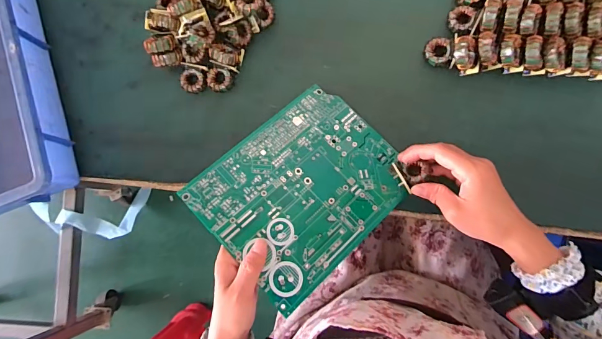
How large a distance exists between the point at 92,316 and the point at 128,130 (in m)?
0.814

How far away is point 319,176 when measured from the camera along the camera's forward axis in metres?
0.410

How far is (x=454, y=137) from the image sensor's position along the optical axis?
1.422 ft

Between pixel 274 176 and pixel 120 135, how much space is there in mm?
237

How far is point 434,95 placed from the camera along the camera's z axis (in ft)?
1.439

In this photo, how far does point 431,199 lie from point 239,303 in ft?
0.750

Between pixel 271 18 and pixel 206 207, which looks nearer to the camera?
pixel 206 207

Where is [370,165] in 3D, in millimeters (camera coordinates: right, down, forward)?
(84, -5, 420)

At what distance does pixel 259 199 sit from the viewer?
1.285 ft

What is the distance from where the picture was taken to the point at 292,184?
0.402 metres

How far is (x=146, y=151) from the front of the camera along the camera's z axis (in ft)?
1.563

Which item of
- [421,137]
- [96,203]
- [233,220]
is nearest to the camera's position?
[233,220]

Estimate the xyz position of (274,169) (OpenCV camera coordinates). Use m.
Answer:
(-0.031, 0.000, 0.406)

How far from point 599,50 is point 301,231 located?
0.384 metres

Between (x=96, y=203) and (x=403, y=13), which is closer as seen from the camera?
(x=403, y=13)

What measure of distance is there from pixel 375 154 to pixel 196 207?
217mm

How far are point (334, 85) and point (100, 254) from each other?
3.285 ft

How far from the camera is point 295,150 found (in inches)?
16.38

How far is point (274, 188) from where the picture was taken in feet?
1.305

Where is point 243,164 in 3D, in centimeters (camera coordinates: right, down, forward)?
(-6.6, -0.6, 40.3)

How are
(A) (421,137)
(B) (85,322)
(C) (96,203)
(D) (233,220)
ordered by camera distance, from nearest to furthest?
(D) (233,220), (A) (421,137), (B) (85,322), (C) (96,203)

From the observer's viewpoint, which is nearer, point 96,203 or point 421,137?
point 421,137

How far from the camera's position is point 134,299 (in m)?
1.112
